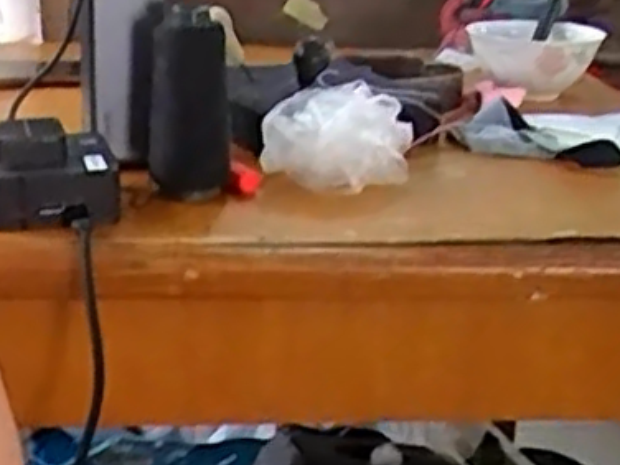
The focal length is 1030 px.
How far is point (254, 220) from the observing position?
0.588 m

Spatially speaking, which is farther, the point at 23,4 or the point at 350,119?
the point at 23,4

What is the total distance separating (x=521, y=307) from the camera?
0.576 meters

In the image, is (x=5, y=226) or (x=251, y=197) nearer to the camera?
(x=5, y=226)

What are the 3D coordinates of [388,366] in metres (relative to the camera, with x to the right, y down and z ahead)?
(0.045, 0.078, 0.595)

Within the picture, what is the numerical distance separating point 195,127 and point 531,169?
264mm

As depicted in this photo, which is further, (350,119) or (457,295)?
(350,119)

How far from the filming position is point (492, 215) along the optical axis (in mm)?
709

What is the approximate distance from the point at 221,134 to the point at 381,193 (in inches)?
4.21

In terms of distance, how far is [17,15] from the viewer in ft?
3.625

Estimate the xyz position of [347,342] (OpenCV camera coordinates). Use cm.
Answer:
(2.1, 6.2, 58.6)

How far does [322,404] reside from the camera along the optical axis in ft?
1.964

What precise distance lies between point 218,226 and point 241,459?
0.352m

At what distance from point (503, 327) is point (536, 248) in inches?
1.92

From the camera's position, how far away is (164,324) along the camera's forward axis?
1.838ft

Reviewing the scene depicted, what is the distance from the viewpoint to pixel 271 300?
571 mm

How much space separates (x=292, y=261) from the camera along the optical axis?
1.854ft

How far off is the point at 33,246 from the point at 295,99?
0.198 metres

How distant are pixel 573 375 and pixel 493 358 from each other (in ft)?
0.153

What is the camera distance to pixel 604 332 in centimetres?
57.6

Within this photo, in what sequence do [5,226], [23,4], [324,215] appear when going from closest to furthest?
[5,226], [324,215], [23,4]

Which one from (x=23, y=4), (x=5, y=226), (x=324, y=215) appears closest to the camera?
(x=5, y=226)

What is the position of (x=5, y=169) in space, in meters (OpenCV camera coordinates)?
(-0.165, -0.034, 0.555)
